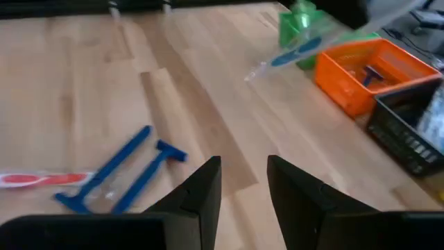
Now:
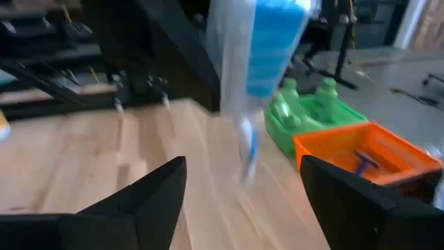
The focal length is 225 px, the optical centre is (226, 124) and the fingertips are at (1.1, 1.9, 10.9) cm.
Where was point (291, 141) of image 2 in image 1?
[311, 52]
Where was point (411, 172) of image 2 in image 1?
[411, 83]
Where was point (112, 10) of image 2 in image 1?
out of view
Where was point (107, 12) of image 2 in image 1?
out of view
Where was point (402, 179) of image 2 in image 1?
[403, 88]
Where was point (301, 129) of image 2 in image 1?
[322, 40]
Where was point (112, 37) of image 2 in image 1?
out of view
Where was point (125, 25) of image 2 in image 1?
out of view
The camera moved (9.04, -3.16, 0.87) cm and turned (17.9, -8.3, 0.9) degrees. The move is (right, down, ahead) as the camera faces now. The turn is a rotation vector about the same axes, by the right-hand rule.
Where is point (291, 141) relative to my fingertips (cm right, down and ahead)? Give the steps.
Same point in image 1: (311, 52)
Lens distortion: small
Without the rotation = (311, 52) rotated by (-17.9, 8.3, -0.9) degrees = (345, 121)
Shift in x = 345 − 291 = 54 px
Pixels from centre = 345 − 226 = 119 px
Depth = (focal length × move right − pixels from centre × move ahead) ÷ shift = (225 × 9.04 − 119 × 0.87) ÷ 54 = (2034 − 103.53) ÷ 54 = 1930.47 ÷ 54 = 35.7 cm
Right of the camera = (x − centre x) × depth ÷ focal length = (291 − 226) × 35.7 ÷ 225 = 10.3 cm
Down from the camera = (y − centre y) × depth ÷ focal length = (141 − 124) × 35.7 ÷ 225 = 2.7 cm
Offset = (right, down, depth) − fingertips = (10.3, 2.7, 35.7) − (1.1, 1.9, 10.9) = (9.2, 0.8, 24.8) cm
If I closed now, would that point be between the fingertips? no
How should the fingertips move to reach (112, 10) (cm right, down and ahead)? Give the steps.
Same point in image 1: out of view, so can't triangulate
Depth ≈ 9.7 cm
Right of the camera = (x − centre x) × depth ÷ focal length = (112 − 226) × 9.7 ÷ 225 = -4.9 cm
Down from the camera = (y − centre y) × depth ÷ focal length = (10 − 124) × 9.7 ÷ 225 = -4.9 cm
Offset = (right, down, depth) − fingertips = (-4.9, -4.9, 9.7) − (1.1, 1.9, 10.9) = (-6.0, -6.8, -1.2) cm
If I closed now, would that point be between the fingertips? no
